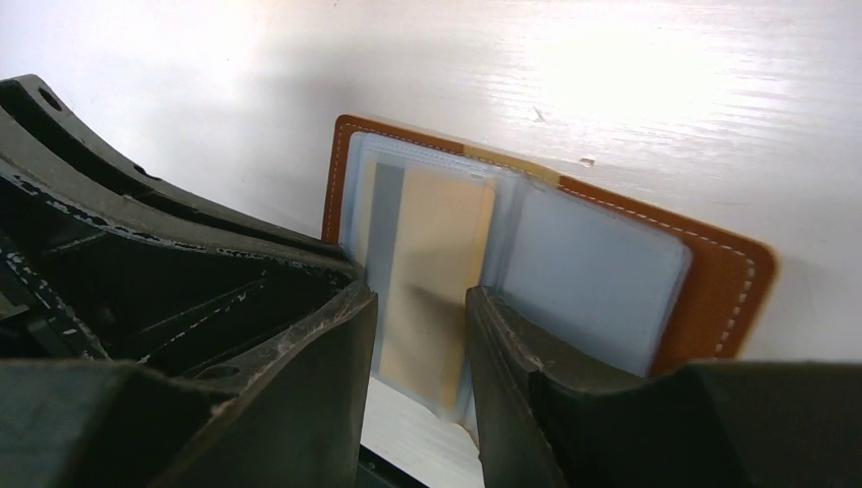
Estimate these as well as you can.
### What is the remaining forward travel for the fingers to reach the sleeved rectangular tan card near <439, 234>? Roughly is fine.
about 0.02 m

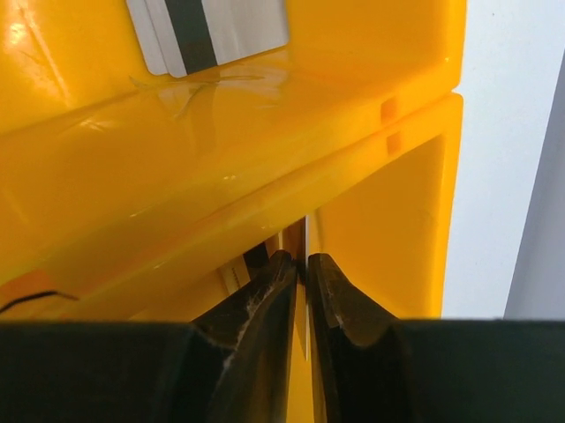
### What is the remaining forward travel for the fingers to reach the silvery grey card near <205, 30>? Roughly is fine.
about 0.06 m

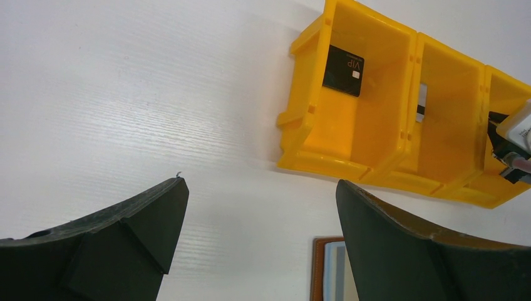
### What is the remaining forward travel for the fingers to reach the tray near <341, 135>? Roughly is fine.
about 0.16 m

